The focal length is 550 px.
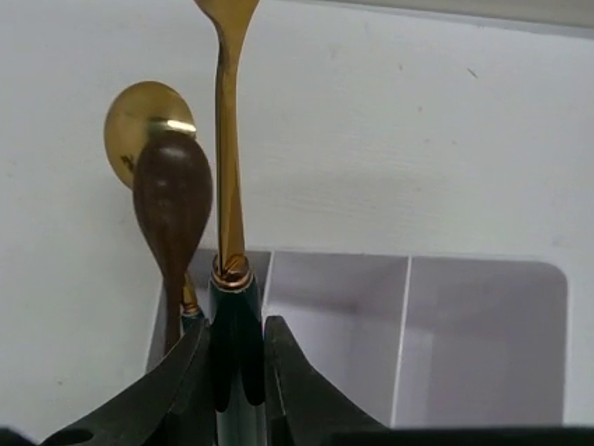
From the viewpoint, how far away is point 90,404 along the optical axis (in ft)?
0.94

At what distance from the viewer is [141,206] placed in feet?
0.71

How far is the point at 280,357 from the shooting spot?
0.359 feet

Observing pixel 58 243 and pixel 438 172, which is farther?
pixel 438 172

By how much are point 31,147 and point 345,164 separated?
191 millimetres

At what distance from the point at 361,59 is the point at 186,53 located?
11.1cm

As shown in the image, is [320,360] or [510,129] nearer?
[320,360]

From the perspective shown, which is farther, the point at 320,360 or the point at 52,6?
the point at 52,6

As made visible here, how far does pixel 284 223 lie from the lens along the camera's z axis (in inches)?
12.75

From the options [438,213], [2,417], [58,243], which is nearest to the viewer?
[2,417]

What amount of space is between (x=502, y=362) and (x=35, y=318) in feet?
0.83

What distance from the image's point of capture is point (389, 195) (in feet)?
1.09

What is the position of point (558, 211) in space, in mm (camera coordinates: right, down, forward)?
(154, -6, 337)

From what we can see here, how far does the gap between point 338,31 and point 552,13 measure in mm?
147

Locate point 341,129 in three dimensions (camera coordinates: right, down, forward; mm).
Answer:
(27, -57, 344)

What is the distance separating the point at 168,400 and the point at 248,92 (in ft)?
0.93

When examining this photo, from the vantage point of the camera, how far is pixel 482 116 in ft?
1.16

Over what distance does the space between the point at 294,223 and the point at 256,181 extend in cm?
3.4

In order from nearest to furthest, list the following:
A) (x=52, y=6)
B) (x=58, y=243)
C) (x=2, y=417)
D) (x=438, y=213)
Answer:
(x=2, y=417) < (x=58, y=243) < (x=438, y=213) < (x=52, y=6)

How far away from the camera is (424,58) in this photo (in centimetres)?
36.3

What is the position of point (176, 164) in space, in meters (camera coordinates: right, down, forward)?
(-0.047, -0.023, 0.216)

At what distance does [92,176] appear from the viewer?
325 millimetres

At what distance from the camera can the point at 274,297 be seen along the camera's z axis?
0.993 ft
